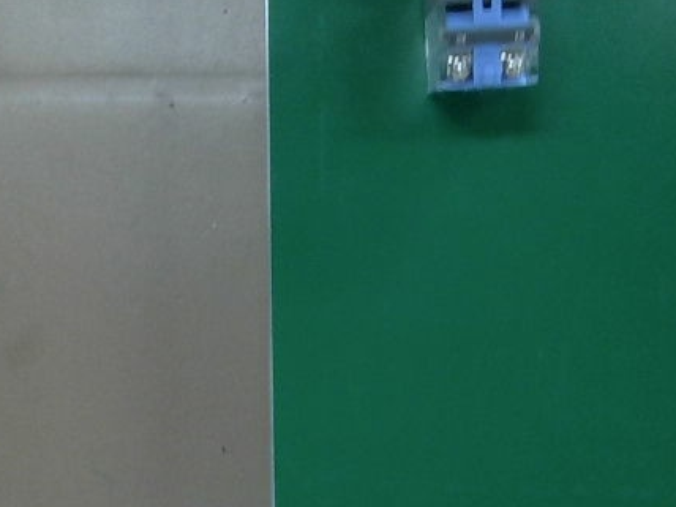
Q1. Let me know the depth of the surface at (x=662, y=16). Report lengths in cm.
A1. 22.9

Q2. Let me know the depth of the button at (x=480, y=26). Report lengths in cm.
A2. 21.8

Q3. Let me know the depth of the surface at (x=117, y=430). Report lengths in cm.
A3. 32.0

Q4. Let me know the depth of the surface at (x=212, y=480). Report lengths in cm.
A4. 31.9

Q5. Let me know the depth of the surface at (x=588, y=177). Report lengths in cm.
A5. 23.3

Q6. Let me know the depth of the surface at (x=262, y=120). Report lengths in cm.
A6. 31.0

